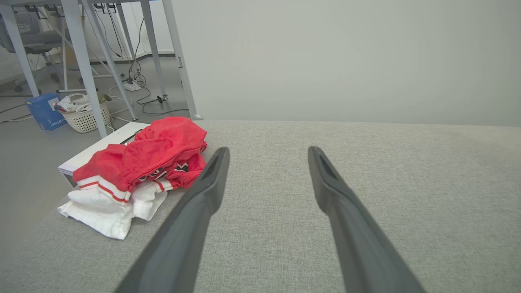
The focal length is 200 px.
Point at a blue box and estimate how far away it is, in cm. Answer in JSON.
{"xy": [49, 119], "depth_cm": 118.2}
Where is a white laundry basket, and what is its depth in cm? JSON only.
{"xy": [80, 120], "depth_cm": 110.6}
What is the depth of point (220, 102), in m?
0.712
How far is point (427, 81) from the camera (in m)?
0.559
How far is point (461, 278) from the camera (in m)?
0.178
